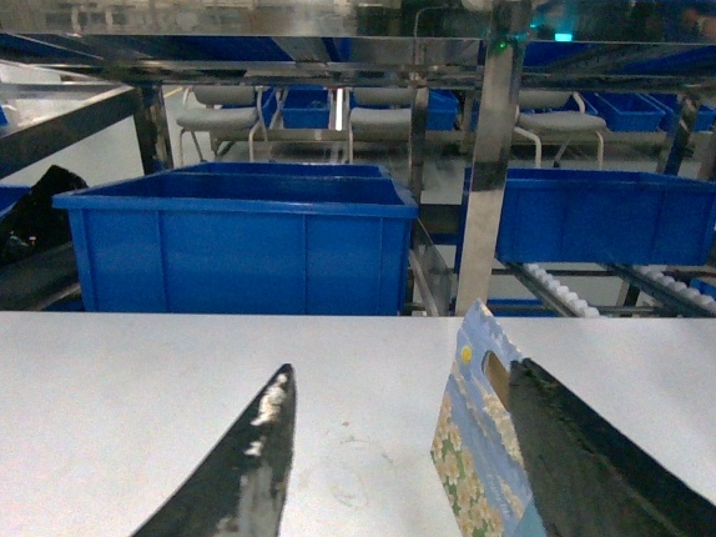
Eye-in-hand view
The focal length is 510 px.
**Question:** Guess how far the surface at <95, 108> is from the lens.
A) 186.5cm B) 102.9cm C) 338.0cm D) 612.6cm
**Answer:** B

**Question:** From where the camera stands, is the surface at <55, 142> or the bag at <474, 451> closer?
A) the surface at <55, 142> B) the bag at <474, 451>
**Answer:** B

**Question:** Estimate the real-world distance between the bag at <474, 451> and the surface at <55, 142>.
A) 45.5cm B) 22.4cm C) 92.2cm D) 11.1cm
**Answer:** C

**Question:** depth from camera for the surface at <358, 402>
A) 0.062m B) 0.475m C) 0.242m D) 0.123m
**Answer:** B

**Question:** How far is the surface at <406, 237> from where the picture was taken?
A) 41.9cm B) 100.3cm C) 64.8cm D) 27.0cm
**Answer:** C

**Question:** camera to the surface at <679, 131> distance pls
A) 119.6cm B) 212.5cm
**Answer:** A

